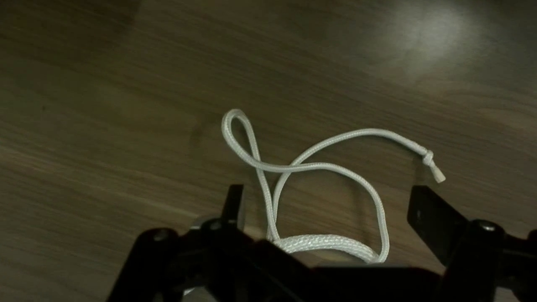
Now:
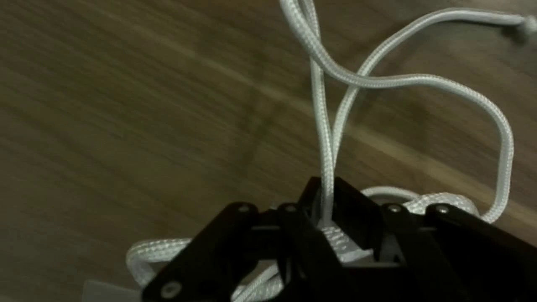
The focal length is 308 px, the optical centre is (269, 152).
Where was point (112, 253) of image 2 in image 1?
out of view
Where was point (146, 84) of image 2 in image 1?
[125, 231]
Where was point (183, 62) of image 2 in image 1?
[153, 212]
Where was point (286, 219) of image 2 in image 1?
on the gripper
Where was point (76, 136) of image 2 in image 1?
[69, 277]
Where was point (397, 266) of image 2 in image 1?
on the gripper
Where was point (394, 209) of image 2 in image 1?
on the gripper
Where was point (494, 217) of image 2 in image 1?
hidden
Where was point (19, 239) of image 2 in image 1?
out of view
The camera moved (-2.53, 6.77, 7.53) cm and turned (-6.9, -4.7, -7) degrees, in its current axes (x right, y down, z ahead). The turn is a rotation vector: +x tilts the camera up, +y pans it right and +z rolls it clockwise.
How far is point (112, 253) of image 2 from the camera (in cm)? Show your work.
Same point in image 1: out of view, so can't triangulate
Estimated depth ≈ 25.8 cm
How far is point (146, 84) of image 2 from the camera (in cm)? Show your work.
Same point in image 1: (125, 231)
Lens distortion: small
With the camera's turn undone = (125, 231) rotated by (6.9, 4.7, 7) degrees = (151, 175)
Shift in y = 175 - 84 = 91 px
Pixels from centre = 175 - 152 = 23 px
Depth = (focal length × move down - pixels from centre × move ahead) / shift = (308 × 6.77 - 23 × 7.53) / 91 = (2085.16 - 173.19) / 91 = 1911.97 / 91 = 21.0 cm
